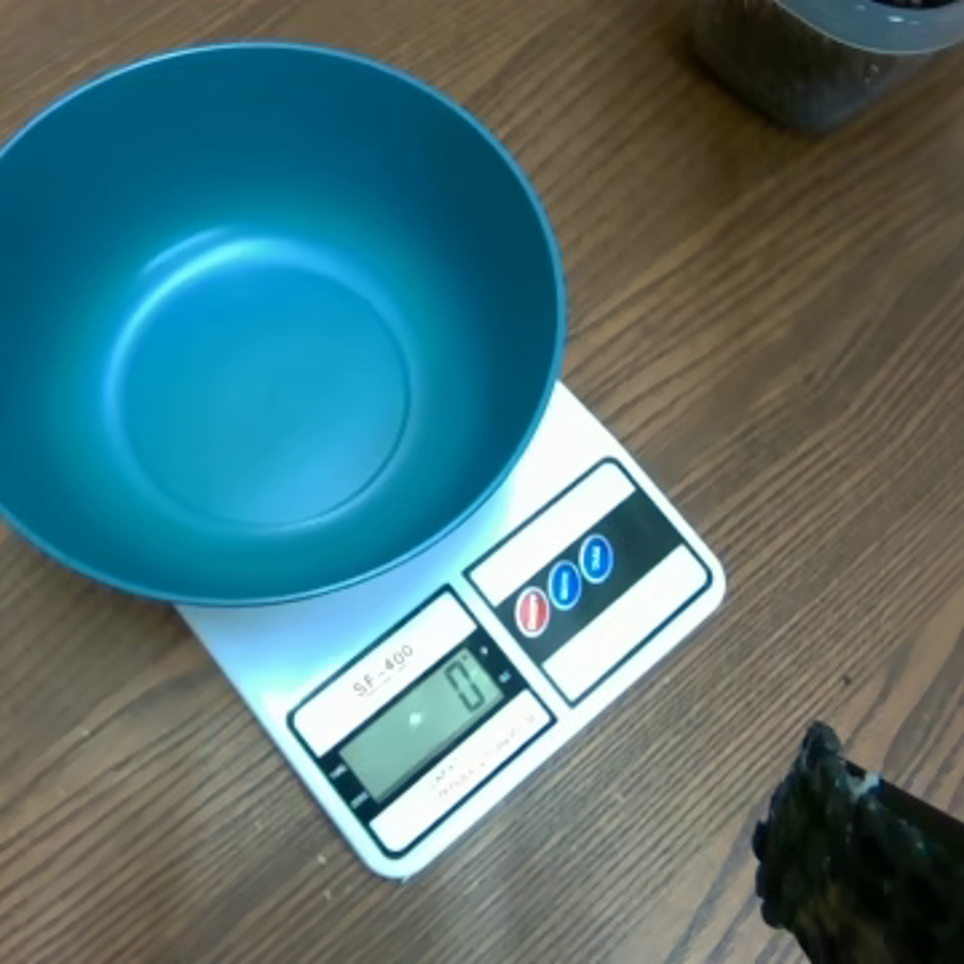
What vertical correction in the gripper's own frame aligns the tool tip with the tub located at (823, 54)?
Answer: up: 2.9 in
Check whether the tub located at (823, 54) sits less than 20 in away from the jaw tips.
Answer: yes
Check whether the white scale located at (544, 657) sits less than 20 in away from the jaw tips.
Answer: yes
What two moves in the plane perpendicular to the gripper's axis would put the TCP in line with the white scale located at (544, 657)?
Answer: right: 2.2 in / down: 4.0 in
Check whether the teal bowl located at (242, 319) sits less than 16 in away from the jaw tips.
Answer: yes
